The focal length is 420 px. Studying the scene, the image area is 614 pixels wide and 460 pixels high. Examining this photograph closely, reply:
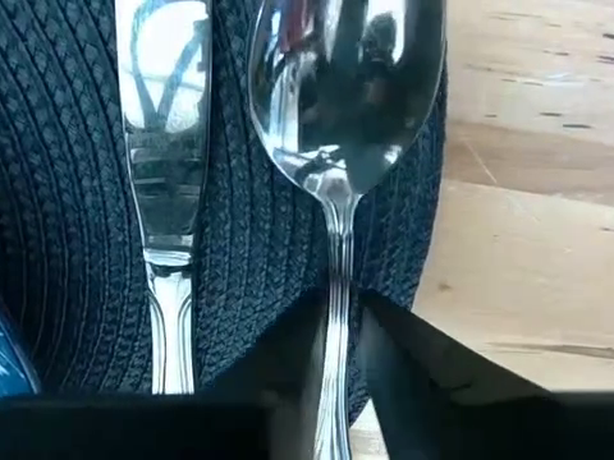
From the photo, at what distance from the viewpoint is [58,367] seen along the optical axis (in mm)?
111

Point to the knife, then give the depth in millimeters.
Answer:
[166, 153], 91 millimeters

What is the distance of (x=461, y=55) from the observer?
0.297 feet

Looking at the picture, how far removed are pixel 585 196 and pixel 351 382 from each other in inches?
3.16

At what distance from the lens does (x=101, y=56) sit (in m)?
0.084

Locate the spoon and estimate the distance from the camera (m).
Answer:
(347, 90), 0.081 m

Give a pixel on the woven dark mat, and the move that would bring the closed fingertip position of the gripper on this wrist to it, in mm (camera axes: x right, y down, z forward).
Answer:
(41, 192), offset (-70, -28, -15)

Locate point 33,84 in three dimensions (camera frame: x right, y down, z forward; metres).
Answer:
(-0.058, -0.031, 0.086)

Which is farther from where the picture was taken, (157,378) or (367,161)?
(157,378)

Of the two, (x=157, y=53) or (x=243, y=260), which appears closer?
(x=157, y=53)

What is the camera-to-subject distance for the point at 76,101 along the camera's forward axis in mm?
87

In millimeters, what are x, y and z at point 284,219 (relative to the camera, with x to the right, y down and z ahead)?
(-5, -3, 99)

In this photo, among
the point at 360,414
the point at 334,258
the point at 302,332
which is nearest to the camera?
the point at 302,332

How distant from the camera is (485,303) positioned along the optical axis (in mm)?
117

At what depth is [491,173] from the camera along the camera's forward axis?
102 mm

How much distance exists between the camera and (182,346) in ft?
0.354

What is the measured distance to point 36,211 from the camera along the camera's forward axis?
96mm

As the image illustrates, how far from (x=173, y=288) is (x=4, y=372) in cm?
4.0

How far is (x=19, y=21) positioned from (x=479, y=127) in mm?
101
